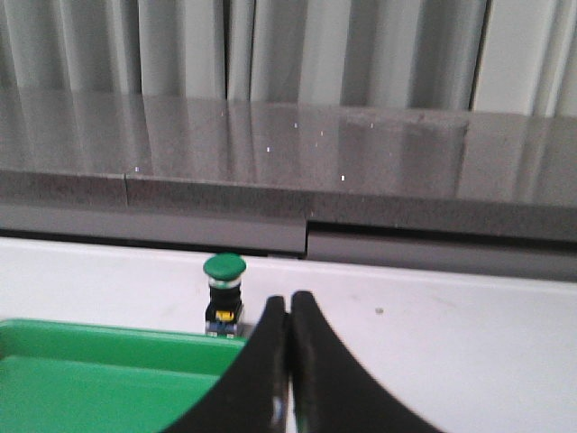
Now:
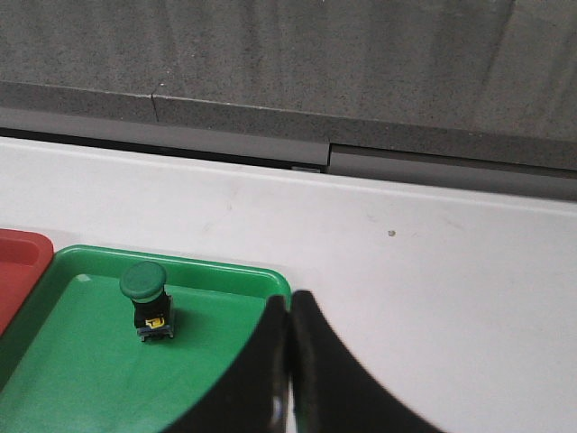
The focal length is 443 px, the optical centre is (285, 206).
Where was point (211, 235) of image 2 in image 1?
[174, 315]
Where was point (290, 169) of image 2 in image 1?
[266, 256]
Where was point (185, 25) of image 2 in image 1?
[165, 136]
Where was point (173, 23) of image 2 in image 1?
[154, 135]
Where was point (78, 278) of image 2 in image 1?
[7, 360]
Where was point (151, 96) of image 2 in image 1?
[123, 177]
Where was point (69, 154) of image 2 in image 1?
[27, 246]
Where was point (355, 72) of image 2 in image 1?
[328, 164]
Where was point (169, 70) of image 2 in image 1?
[145, 161]
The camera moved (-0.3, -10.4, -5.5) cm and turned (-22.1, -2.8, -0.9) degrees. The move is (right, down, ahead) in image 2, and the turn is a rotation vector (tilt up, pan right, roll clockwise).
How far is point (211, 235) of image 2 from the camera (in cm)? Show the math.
Match in image 1: (174, 315)
Lens distortion: small
With the camera's turn undone = (174, 315) rotated by (22.1, 2.8, 0.9) degrees = (198, 140)
Parallax in y = 140 - 235 = -95 px
Pixels from centre = 140 - 206 = -66 px
Depth = (focal length * move down - pixels from centre * move ahead) / parallax = (443 * (-10.4) - (-66) * (-5.5)) / (-95) = (-4607.2 - 363) / (-95) = -4970.2 / (-95) = 52.3 cm
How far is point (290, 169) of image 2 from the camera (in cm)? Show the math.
Match in image 1: (266, 256)
Lens distortion: small
With the camera's turn undone = (266, 256) rotated by (22.1, 2.8, 0.9) degrees = (288, 82)
Parallax in y = 82 - 169 = -87 px
Pixels from centre = 82 - 206 = -124 px
Depth = (focal length * move down - pixels from centre * move ahead) / parallax = (443 * (-10.4) - (-124) * (-5.5)) / (-87) = (-4607.2 - 682) / (-87) = -5289.2 / (-87) = 60.8 cm
